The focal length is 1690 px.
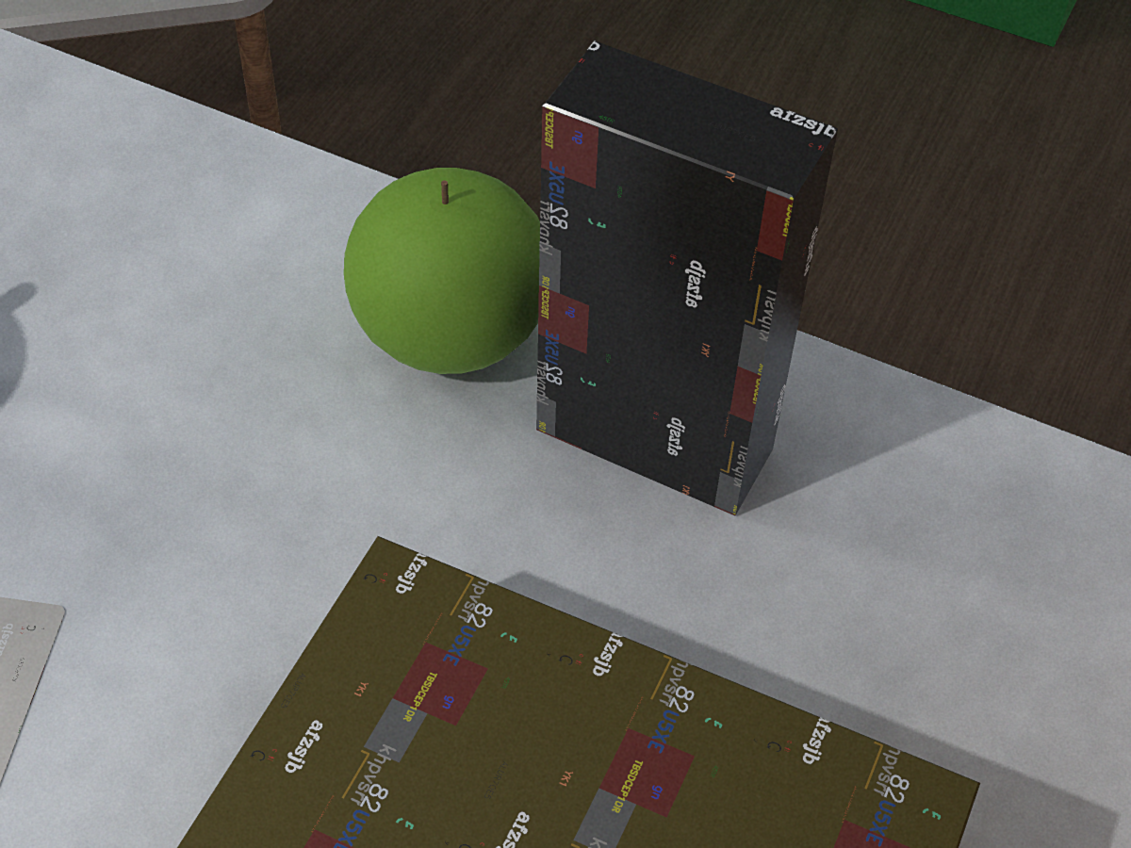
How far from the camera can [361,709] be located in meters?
0.523

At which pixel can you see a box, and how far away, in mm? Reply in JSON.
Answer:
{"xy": [672, 269], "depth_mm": 562}

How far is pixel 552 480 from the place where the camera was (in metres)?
0.656

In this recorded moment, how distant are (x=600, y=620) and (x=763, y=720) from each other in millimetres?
107

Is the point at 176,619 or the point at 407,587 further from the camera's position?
the point at 176,619

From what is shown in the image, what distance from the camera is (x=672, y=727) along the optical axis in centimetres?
52.2

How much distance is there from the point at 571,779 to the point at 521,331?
0.205 metres

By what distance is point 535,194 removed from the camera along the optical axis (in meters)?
2.019

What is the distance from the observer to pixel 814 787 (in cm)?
51.1

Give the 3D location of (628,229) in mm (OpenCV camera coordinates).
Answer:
(21, -64, 558)

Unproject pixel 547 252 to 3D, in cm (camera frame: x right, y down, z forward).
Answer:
(-0.6, -6.0, 58.7)

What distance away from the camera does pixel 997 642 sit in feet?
2.021

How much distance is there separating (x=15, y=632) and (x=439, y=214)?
0.712 feet

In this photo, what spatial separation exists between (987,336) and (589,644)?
1447 millimetres

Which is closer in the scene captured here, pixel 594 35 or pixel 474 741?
pixel 474 741

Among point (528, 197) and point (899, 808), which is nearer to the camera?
point (899, 808)

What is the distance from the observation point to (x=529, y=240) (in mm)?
647

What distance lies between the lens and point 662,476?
0.651 m
